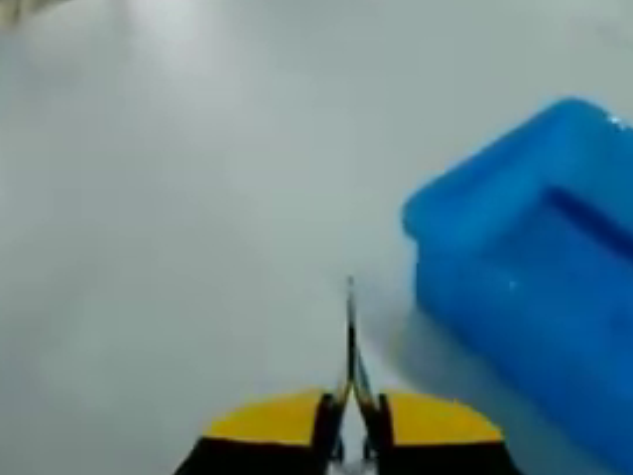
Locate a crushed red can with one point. I can't find the crushed red can in this picture.
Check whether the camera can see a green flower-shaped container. nope
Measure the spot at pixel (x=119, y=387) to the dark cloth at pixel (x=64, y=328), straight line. I can't spot any dark cloth.
